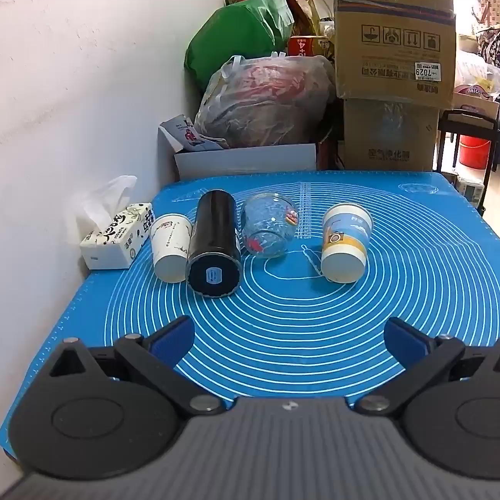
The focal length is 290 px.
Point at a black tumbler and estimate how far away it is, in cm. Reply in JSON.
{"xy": [214, 251], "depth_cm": 31.0}
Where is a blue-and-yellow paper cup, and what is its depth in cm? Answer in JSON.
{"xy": [344, 243], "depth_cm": 32.1}
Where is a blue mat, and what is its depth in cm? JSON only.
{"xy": [425, 268], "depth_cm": 35.5}
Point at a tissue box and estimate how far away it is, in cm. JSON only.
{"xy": [116, 239], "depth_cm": 37.2}
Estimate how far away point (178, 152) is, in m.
0.708
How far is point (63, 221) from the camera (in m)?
0.346
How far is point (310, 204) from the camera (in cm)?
52.3
